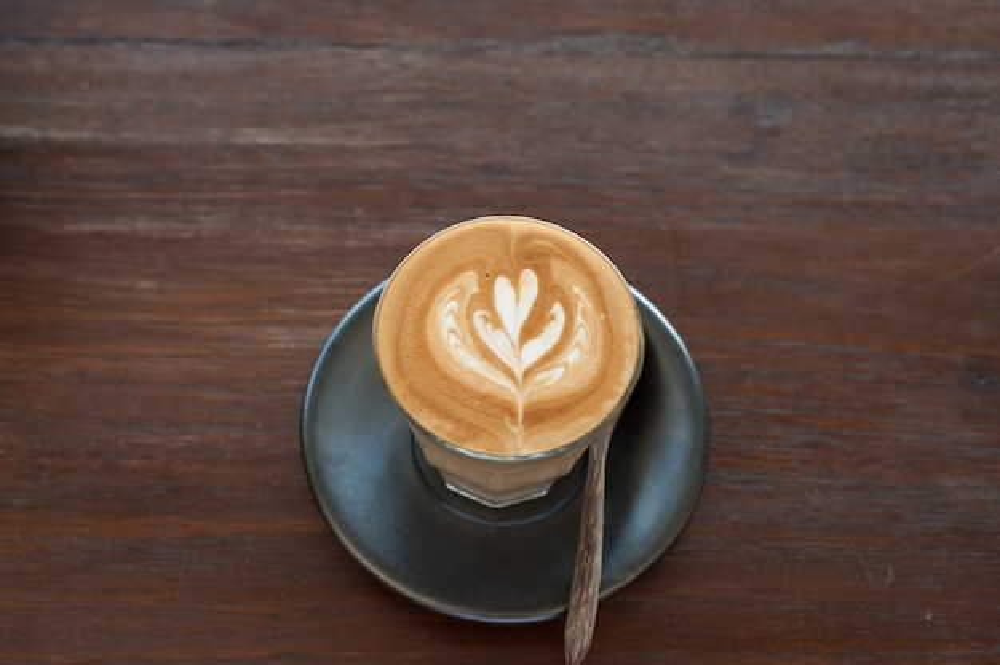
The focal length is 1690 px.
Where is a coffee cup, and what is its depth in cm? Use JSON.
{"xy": [507, 354], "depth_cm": 53.8}
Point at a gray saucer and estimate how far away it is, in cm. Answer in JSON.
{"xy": [481, 537], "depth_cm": 57.0}
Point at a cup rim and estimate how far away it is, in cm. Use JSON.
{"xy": [529, 454], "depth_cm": 52.2}
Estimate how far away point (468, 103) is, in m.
0.655
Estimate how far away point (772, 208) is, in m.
0.642
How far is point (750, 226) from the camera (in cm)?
63.8
